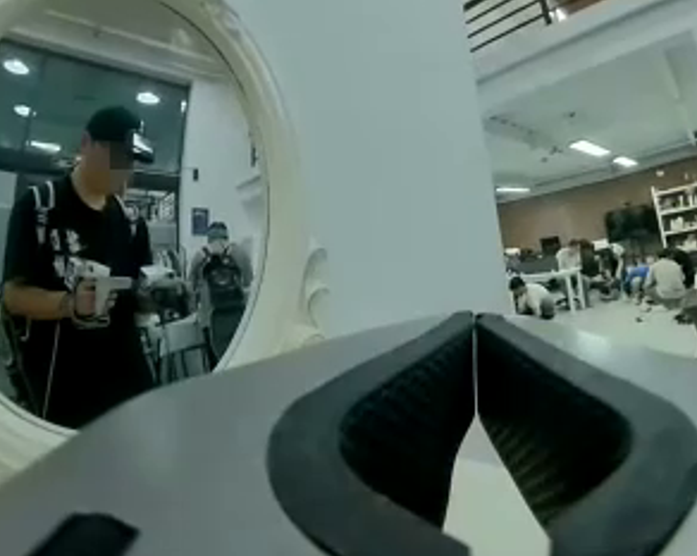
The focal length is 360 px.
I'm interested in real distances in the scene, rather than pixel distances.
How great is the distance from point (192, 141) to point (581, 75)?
2.851m

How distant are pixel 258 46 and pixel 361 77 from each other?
0.225 m

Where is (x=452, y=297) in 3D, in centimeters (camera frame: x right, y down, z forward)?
(22.1, 4.8, 78.6)

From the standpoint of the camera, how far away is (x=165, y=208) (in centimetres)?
47.5

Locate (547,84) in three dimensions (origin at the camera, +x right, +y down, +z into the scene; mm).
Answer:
(1530, -1465, 2224)

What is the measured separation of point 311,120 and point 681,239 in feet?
19.534

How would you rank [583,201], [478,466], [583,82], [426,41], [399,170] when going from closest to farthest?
[478,466] < [399,170] < [426,41] < [583,82] < [583,201]

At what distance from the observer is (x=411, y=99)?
0.735m

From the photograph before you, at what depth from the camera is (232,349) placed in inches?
20.18

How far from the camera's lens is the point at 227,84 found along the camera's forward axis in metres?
0.505

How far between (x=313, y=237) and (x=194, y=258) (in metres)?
0.171

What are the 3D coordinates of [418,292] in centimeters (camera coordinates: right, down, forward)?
(13.5, 3.1, 71.9)

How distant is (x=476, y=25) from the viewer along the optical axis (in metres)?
2.783

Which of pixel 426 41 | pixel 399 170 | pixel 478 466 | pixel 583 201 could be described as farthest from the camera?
pixel 583 201

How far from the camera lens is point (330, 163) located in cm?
59.1

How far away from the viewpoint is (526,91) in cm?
238.3

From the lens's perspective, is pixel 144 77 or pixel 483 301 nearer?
pixel 144 77

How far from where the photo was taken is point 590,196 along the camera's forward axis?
14.714ft

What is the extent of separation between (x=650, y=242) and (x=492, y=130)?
311.6 cm

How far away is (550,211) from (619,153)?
4.561ft

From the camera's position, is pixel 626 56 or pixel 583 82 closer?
pixel 626 56

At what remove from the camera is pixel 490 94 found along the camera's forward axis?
264.3 centimetres

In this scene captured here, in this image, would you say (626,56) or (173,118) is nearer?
(173,118)
